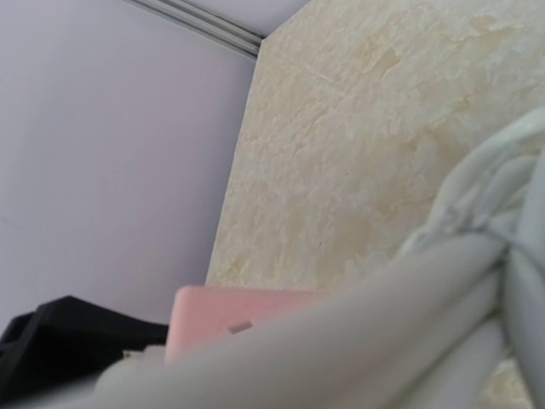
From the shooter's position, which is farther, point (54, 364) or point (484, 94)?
point (484, 94)

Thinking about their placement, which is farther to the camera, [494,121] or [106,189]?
[106,189]

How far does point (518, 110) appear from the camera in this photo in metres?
0.265

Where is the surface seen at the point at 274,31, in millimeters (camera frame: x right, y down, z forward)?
(11, -292, 700)

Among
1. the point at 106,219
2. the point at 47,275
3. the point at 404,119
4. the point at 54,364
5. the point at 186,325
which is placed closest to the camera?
the point at 186,325

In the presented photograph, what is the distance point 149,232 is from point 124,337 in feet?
1.652

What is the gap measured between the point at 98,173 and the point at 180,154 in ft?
0.441

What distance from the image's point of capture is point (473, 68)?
1.013 ft

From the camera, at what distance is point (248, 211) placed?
0.583 metres

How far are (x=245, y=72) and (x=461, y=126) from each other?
52.9 cm

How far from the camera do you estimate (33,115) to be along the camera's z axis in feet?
1.921

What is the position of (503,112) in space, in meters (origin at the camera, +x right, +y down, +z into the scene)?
(0.163, -0.064, 0.275)

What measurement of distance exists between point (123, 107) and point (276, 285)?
0.383 metres

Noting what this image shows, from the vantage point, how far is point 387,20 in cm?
42.6

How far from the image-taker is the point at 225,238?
24.57 inches

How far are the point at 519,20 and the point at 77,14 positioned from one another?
62.7 cm

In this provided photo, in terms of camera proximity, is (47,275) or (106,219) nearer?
(47,275)

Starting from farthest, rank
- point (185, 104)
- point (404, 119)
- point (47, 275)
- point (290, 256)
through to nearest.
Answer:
point (185, 104)
point (47, 275)
point (290, 256)
point (404, 119)

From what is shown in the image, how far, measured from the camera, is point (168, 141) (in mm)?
682

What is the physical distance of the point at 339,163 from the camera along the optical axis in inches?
16.99

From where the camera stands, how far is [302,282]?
0.428 metres

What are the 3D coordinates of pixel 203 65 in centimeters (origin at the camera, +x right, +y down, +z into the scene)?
(-11.1, -24.2, 72.9)

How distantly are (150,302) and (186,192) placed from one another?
0.596 feet
